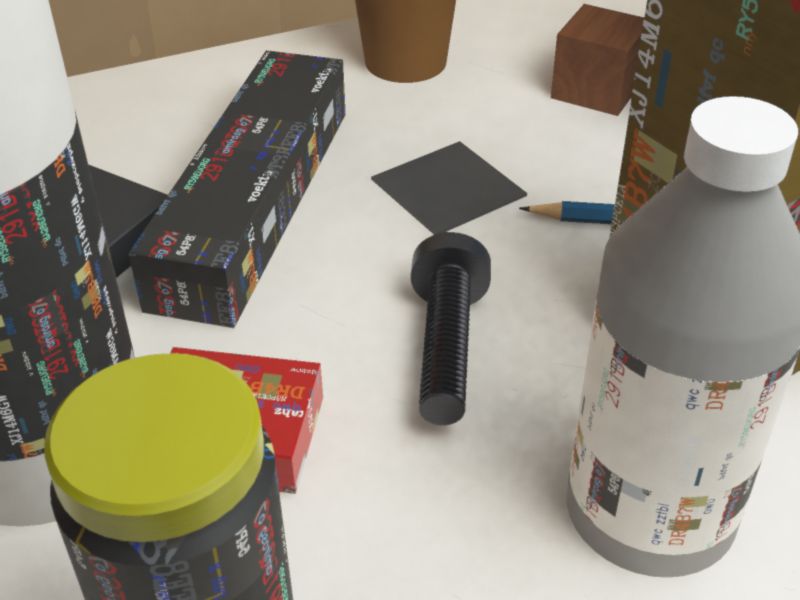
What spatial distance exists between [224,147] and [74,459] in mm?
303

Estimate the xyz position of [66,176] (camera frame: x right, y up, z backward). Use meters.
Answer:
(-0.110, 0.041, -0.355)

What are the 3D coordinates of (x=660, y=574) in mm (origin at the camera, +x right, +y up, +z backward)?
(98, -104, -408)

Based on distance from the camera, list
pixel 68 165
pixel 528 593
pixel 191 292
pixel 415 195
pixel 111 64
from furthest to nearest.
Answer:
pixel 111 64 > pixel 415 195 > pixel 191 292 > pixel 528 593 > pixel 68 165

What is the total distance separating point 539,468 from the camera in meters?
0.449

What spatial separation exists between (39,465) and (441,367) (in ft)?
0.537

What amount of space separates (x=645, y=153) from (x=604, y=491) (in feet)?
0.443

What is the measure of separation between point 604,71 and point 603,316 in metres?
0.314

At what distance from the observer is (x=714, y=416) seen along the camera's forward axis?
348 mm

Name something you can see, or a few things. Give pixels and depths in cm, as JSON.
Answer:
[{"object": "box", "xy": [239, 191], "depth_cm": 52.8}, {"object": "bolt", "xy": [449, 293], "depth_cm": 48.9}]

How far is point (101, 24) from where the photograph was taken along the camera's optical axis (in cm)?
89.4

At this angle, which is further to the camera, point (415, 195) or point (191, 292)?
point (415, 195)

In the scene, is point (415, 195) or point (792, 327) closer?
point (792, 327)

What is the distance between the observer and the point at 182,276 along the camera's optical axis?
496 millimetres

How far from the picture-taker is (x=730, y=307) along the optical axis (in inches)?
12.73

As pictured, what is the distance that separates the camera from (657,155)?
16.71 inches

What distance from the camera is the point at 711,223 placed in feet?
1.049

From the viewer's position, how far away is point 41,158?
340 mm
